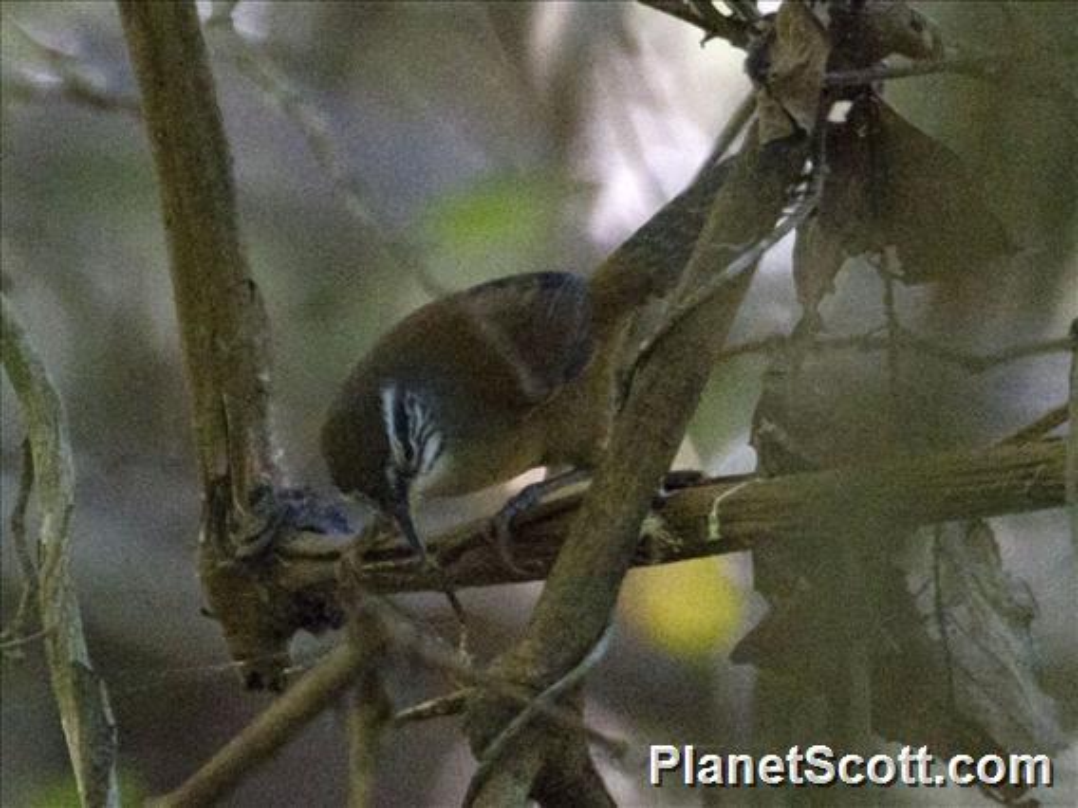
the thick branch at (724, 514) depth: 45.8 centimeters
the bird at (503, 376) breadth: 5.3 centimeters
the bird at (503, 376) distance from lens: 59.8 centimeters
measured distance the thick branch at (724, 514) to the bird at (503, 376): 15.0 centimeters
